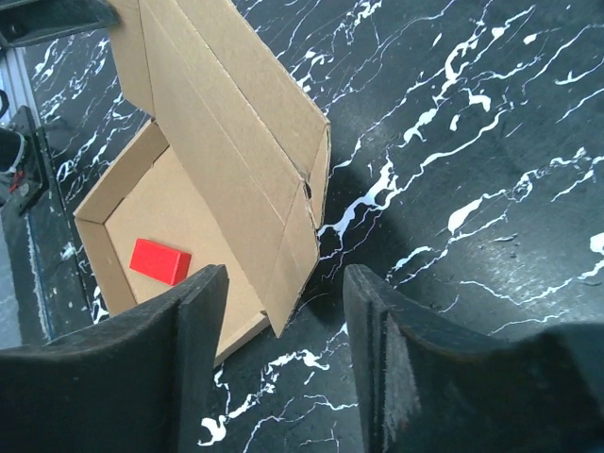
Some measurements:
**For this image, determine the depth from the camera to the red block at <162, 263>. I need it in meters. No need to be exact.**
The red block at <162, 263> appears at a camera distance of 0.33 meters.

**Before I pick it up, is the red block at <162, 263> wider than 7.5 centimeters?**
No.

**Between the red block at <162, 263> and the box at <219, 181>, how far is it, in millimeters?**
As the crow flies, the box at <219, 181> to the red block at <162, 263> is 130 millimeters.

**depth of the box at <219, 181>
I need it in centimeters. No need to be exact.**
Along the camera's viewing axis, the box at <219, 181> is 24 centimeters out.

